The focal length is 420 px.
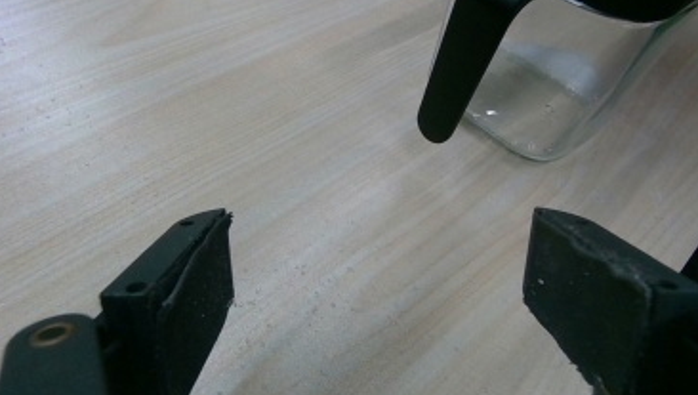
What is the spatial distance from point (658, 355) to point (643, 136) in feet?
0.539

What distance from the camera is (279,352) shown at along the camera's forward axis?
12.1 cm

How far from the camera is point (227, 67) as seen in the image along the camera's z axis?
19.3cm

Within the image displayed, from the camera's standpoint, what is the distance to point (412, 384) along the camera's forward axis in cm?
11.9

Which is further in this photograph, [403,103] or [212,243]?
[403,103]

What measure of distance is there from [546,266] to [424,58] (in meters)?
0.151

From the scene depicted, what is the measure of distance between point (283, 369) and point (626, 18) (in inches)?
5.45

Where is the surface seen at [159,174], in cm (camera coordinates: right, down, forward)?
(-7.1, -0.9, 15.4)

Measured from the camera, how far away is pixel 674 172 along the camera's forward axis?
0.178m

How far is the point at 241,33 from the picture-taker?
8.21 inches

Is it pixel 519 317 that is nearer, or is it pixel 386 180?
pixel 519 317

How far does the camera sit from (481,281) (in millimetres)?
140

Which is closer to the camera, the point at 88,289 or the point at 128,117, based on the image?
the point at 88,289

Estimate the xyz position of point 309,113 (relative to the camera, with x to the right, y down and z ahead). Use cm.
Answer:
(-1.7, -3.6, 18.0)

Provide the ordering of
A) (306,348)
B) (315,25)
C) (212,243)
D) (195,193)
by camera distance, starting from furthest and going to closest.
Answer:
1. (315,25)
2. (195,193)
3. (306,348)
4. (212,243)

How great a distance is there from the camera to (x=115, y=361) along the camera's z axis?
0.205 feet

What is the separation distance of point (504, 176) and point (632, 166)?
0.060m

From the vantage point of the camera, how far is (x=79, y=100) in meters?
0.172

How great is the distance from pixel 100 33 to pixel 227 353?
0.171 meters

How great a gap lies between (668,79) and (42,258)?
0.293 meters

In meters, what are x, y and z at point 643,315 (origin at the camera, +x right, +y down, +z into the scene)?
(0.044, 0.018, 0.062)

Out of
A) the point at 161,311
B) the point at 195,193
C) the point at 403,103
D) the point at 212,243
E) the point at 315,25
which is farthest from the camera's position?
the point at 315,25

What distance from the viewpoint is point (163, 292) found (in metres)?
0.067
